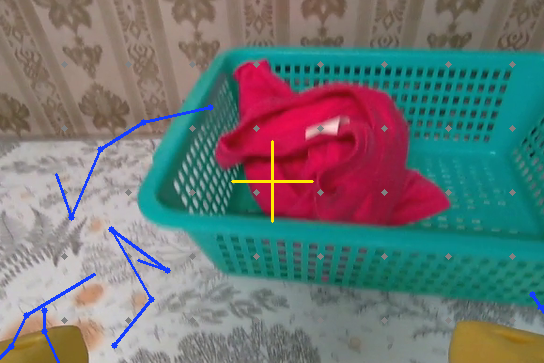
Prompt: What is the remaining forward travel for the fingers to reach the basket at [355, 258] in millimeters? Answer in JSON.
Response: {"value_mm": 137}

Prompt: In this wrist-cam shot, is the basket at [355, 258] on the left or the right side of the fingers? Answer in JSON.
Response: {"value": "right"}

